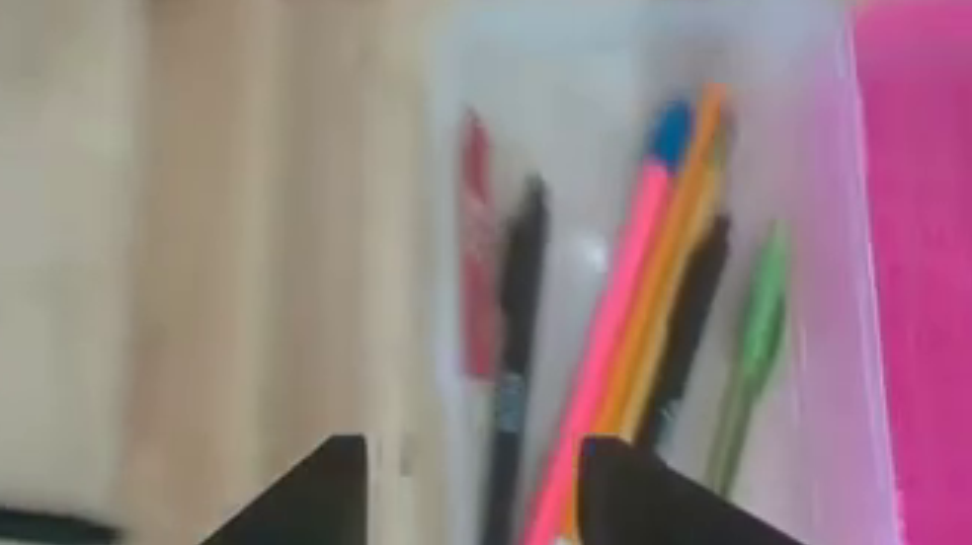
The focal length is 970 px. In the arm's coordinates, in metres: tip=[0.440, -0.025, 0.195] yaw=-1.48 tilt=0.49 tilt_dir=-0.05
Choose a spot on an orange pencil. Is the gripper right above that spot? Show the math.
Orange pencil: pixel (635, 348)
Spot straight below the gripper: (374, 445)
Error right in the picture ≈ 0.082 m
Error up in the picture ≈ 0.031 m
Picture right, in the arm's axes = (cos(yaw), sin(yaw)) = (cos(-1.48), sin(-1.48)) = (0.091, -0.996)
Picture up, in the arm's axes = (-sin(yaw), cos(yaw)) = (0.996, 0.091)
Move = error right × picture right + error up × picture up = 0.082 × (0.091, -0.996) + 0.031 × (0.996, 0.091) = (0.038, -0.079) m
Goal = tip + move = (0.440, -0.025) + (0.038, -0.079) = (0.478, -0.104) m
Length of the move = √(0.038² + (-0.079)²) = 0.088 m
Lined up (within 0.02 m)? 0.088 ≥ 0.02, so no
